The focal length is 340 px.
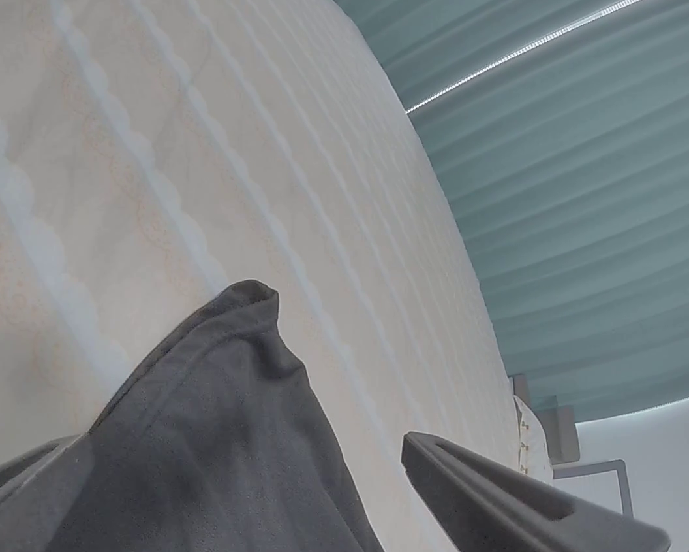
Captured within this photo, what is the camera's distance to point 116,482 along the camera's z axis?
98 mm

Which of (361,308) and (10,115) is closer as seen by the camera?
(10,115)

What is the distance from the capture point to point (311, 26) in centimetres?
53.8

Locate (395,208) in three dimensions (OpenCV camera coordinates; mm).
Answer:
(81, -103, 535)

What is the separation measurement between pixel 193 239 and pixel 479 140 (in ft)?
4.561

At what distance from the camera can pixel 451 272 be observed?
0.789 metres

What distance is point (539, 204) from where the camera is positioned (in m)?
1.322

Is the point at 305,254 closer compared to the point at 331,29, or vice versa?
the point at 305,254

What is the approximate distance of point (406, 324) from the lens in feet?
1.388

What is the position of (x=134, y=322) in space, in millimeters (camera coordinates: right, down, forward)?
(-92, 21, 130)

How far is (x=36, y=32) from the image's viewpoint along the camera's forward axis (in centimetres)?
10.5

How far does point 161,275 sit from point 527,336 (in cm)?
172.0

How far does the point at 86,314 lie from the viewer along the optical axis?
0.362 feet

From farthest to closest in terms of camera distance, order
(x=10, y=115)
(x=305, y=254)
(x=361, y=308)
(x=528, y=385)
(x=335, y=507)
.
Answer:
1. (x=528, y=385)
2. (x=361, y=308)
3. (x=305, y=254)
4. (x=335, y=507)
5. (x=10, y=115)

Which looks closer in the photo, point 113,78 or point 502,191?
point 113,78

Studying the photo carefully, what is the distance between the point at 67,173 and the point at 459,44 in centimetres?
146.2

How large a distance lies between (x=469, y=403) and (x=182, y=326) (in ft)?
2.028

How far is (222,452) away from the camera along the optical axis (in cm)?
14.5

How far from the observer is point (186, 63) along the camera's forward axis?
0.686ft

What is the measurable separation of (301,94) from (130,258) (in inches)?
12.37

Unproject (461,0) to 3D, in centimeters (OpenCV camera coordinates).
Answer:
(51.0, -101.6, 108.8)

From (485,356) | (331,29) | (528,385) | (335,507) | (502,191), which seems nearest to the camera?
(335,507)

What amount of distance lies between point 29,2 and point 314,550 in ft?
1.214
